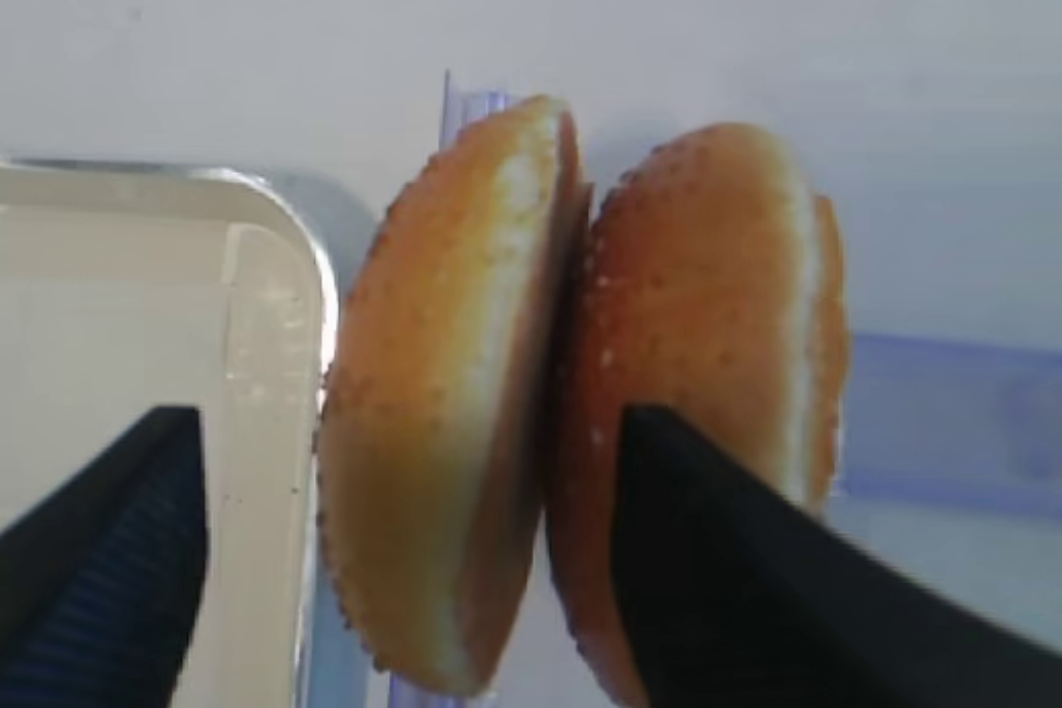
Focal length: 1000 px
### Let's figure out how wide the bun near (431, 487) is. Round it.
Roughly 1 inch

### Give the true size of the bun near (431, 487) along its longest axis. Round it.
Roughly 3 inches

